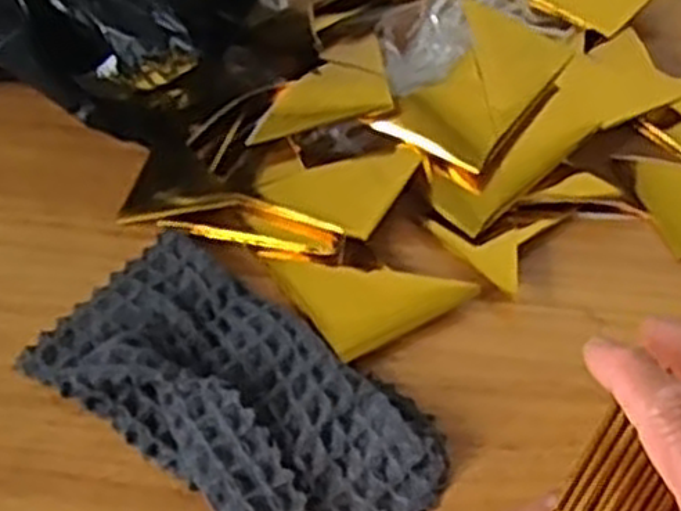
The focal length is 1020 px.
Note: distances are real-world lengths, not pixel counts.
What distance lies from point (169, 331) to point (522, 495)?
17.4cm

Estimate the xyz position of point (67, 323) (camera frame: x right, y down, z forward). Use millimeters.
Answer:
(-126, 31, 482)

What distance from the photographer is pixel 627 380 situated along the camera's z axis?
0.312m

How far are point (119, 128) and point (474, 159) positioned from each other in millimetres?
188

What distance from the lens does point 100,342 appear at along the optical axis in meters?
0.470

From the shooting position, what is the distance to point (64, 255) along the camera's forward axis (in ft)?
1.685

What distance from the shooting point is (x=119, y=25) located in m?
0.488

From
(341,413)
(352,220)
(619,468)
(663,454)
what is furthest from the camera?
(352,220)

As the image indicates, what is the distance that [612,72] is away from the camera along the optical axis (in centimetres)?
56.1

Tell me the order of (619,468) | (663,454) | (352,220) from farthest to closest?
(352,220)
(619,468)
(663,454)

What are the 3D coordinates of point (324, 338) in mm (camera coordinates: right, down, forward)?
(-7, 38, 468)

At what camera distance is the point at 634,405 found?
1.009ft

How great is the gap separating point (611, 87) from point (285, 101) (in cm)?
17.7

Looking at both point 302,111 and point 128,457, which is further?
point 302,111

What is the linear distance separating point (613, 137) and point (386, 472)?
0.764ft

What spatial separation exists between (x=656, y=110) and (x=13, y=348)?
0.359 meters

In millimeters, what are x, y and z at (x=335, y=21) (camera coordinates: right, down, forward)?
(-3, -136, 592)

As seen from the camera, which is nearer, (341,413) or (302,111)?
(341,413)

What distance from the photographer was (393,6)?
0.615 metres

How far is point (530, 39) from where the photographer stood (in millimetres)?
532

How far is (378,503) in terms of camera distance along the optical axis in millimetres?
424

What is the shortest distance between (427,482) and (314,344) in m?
0.081

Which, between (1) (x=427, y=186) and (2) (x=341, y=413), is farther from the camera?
(1) (x=427, y=186)
